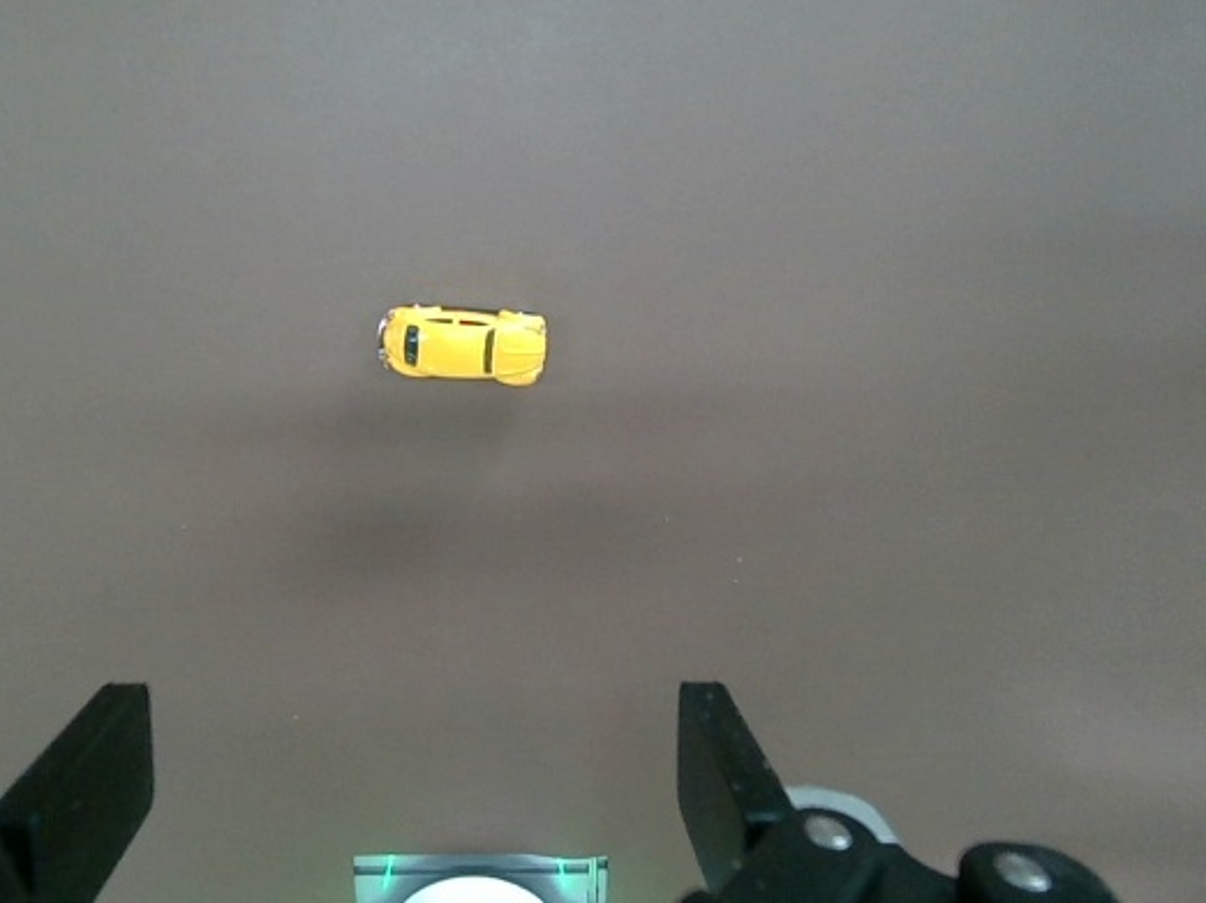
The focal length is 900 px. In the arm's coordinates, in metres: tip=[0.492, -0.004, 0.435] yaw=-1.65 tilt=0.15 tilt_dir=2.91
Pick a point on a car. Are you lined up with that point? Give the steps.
Car: at (463, 345)
Going straight down, the gripper lands at: (472, 298)
Error right in the image ~ -0.006 m
Error up in the image ~ -0.024 m
Image right, in the arm's axes = (cos(yaw), sin(yaw)) = (cos(-1.65), sin(-1.65)) = (-0.079, -0.997)
Image up, in the arm's axes = (-sin(yaw), cos(yaw)) = (0.997, -0.079)
Move = error right * image right + error up * image up = -0.006 * (-0.079, -0.997) + (-0.024) * (0.997, -0.079) = (-0.023, 0.008) m
New position = tip + move = (0.492, -0.004) + (-0.023, 0.008) = (0.469, 0.004) m
Distance to move = sqrt((-0.023)**2 + 0.008**2) = 0.024 m
Lined up (within 0.02 m)? 0.024 >= 0.02, so no
